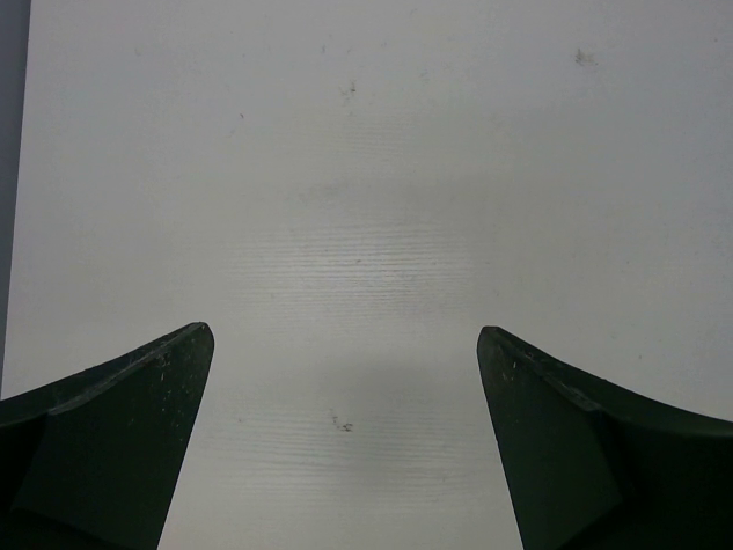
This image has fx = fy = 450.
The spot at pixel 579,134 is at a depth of 36.6 centimeters.
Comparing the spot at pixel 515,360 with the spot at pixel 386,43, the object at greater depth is the spot at pixel 386,43.
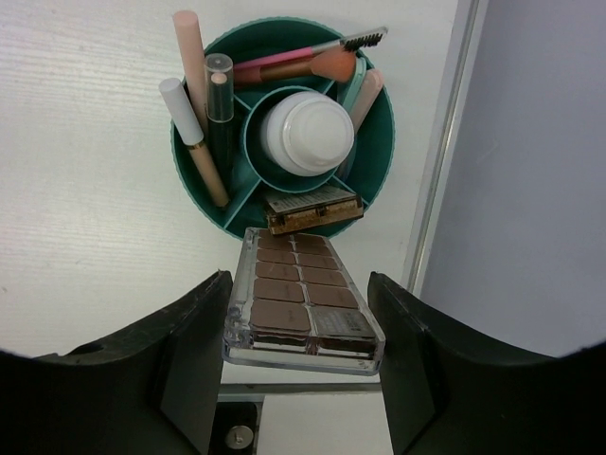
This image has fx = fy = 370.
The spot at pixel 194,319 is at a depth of 9.4 centimeters.
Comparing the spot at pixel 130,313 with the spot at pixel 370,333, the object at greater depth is the spot at pixel 130,313.
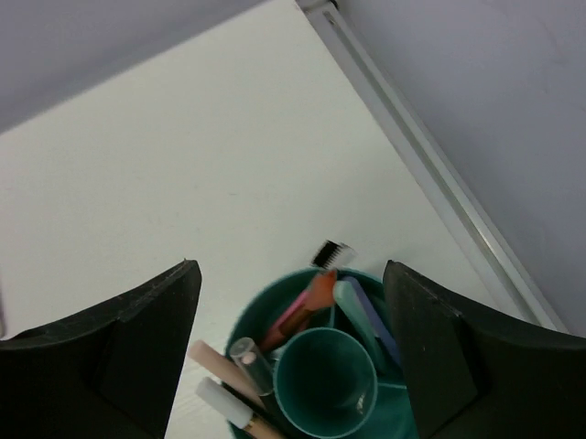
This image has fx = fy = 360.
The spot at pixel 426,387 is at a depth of 10.4 centimeters.
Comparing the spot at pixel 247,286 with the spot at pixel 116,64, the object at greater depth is the spot at pixel 116,64.
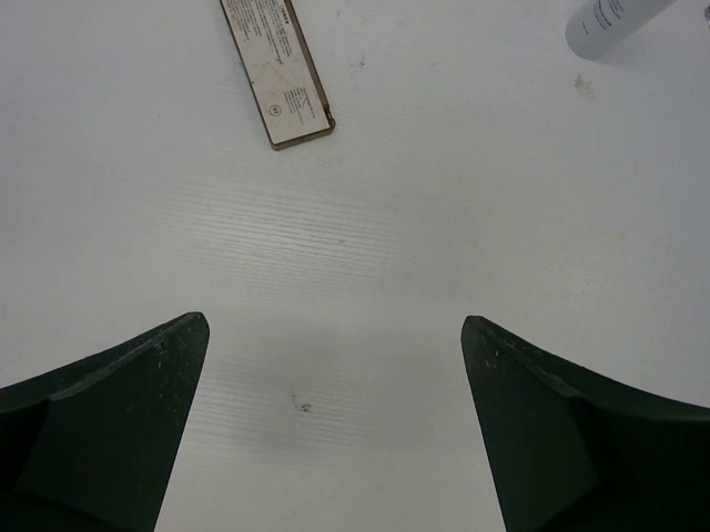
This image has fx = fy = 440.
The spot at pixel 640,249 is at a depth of 36.9 centimeters.
